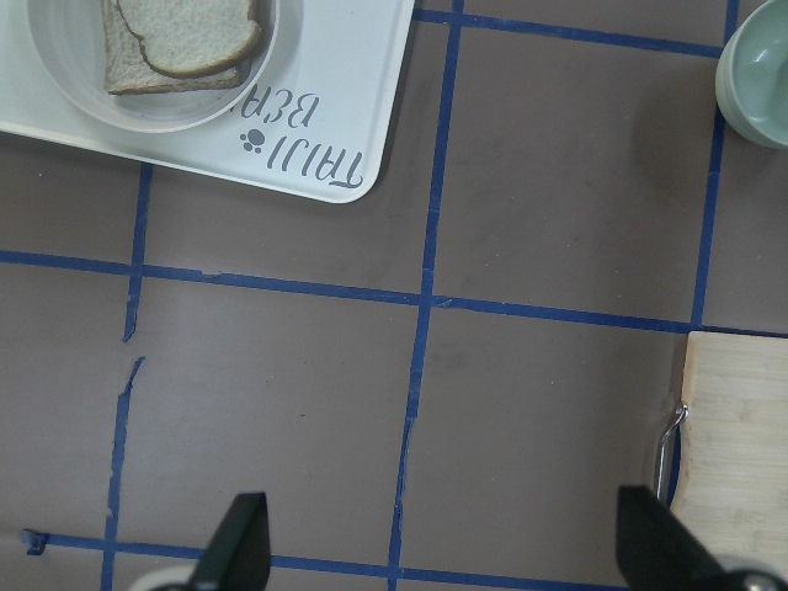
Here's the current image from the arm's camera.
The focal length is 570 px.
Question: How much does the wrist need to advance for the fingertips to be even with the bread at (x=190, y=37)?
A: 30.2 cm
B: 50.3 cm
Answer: A

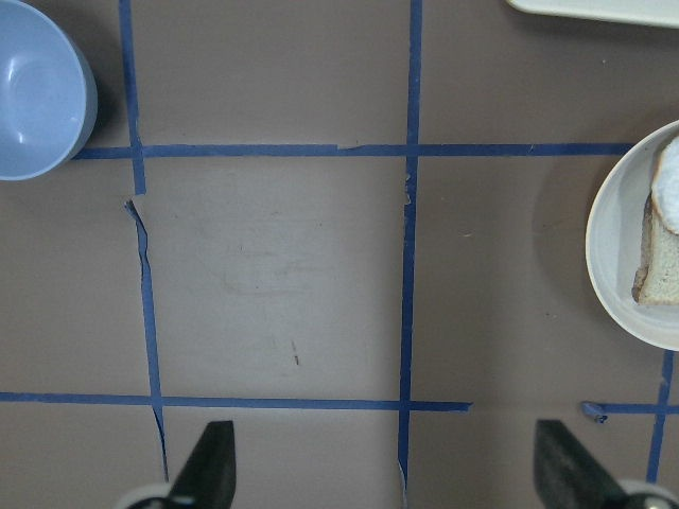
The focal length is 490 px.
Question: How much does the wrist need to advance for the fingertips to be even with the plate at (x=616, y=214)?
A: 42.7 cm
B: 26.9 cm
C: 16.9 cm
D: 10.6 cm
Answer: B

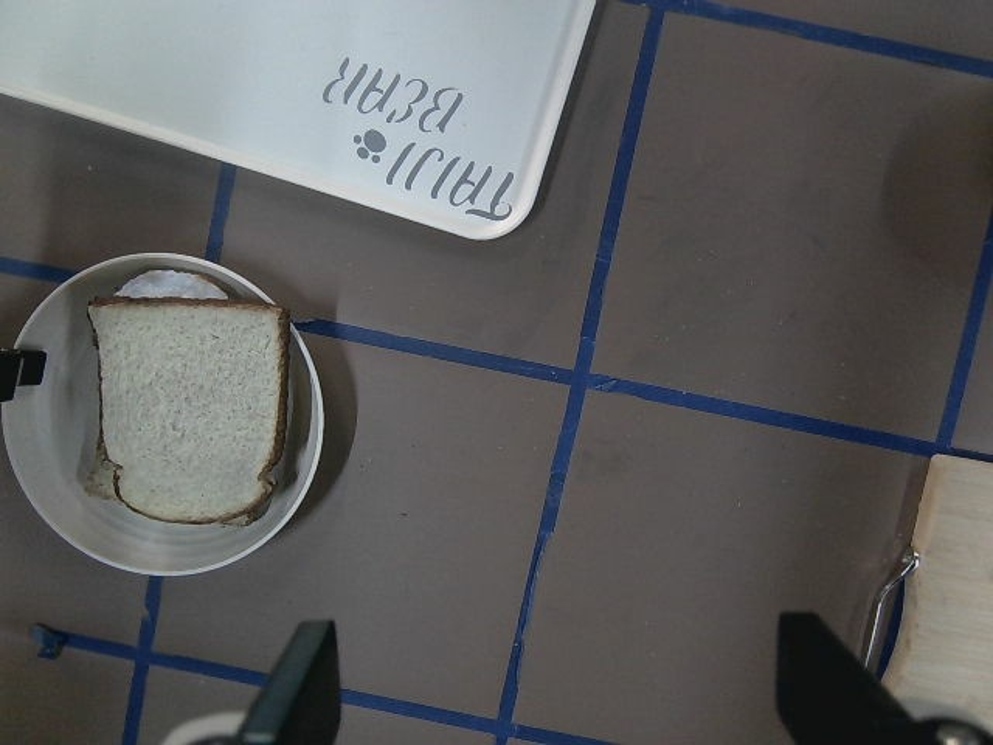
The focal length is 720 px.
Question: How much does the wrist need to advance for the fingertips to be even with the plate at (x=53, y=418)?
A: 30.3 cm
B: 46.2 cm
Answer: A

